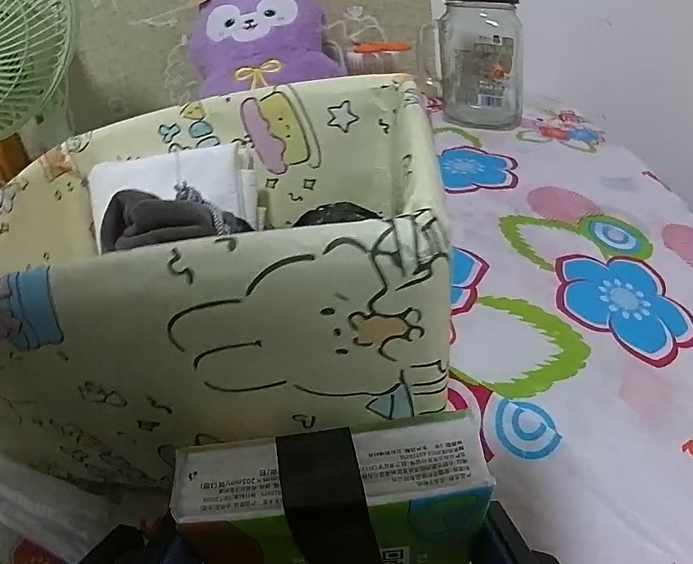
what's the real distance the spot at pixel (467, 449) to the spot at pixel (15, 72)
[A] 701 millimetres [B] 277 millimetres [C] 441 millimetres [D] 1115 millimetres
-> [C]
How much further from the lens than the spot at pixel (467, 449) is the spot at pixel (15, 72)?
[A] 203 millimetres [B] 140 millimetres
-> [A]
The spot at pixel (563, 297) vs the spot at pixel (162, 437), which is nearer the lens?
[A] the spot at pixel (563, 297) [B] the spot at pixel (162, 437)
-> [B]
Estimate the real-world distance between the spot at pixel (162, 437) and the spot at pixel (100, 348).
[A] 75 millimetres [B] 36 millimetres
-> [B]
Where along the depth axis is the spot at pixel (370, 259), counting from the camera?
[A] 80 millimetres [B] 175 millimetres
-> [A]
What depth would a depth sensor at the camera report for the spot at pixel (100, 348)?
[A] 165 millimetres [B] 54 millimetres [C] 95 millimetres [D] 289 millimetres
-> [C]
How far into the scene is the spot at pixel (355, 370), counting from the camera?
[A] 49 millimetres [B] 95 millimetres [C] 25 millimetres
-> [B]
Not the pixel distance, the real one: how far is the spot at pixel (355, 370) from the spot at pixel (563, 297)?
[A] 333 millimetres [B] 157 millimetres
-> [B]
